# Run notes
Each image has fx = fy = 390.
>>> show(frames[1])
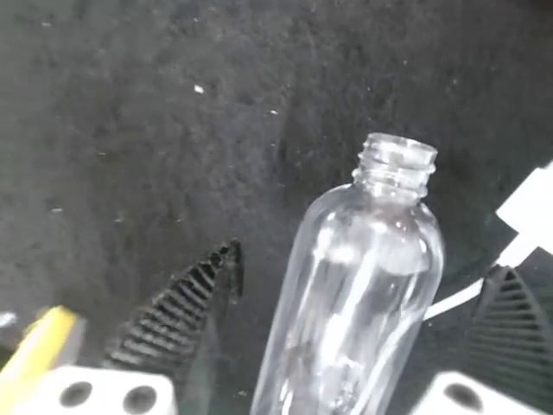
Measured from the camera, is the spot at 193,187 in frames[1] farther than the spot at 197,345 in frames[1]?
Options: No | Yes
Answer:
Yes
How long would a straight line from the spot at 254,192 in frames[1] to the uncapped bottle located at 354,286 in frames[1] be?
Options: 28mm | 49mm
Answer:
49mm
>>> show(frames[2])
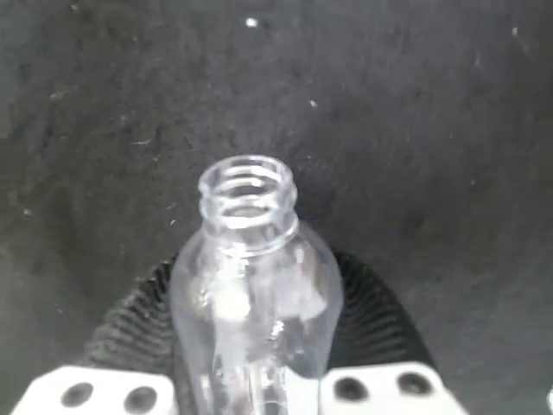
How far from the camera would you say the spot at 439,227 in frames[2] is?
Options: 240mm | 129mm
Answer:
129mm
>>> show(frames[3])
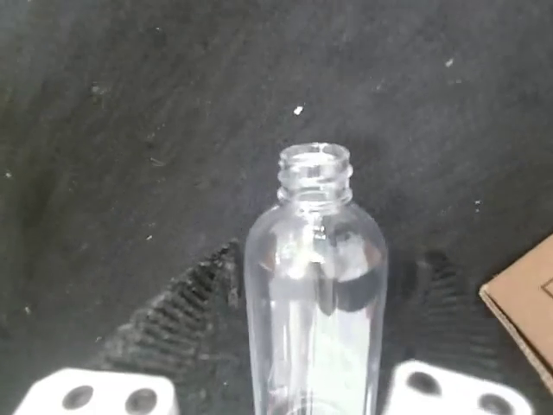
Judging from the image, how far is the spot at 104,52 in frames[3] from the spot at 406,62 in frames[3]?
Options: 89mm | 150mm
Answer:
89mm
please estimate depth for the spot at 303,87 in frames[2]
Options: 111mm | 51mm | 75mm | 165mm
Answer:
111mm
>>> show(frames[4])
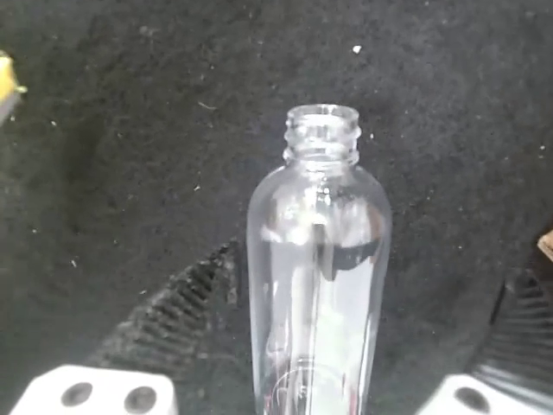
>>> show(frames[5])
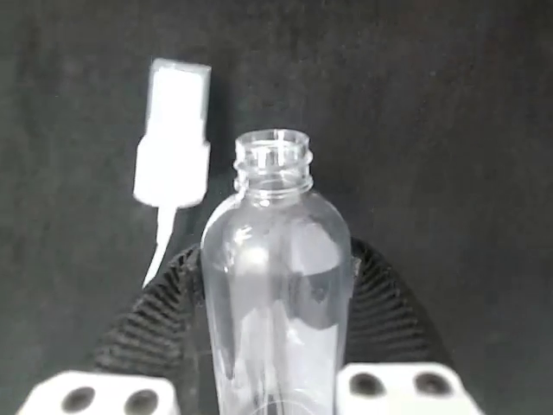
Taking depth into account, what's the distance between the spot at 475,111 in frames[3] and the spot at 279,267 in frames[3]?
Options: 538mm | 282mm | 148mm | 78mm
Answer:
78mm
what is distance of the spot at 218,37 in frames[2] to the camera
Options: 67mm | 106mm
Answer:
106mm
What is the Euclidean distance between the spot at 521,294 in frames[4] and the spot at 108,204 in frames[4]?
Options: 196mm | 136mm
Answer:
136mm
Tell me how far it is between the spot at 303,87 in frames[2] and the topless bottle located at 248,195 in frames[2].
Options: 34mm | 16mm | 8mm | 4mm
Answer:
34mm
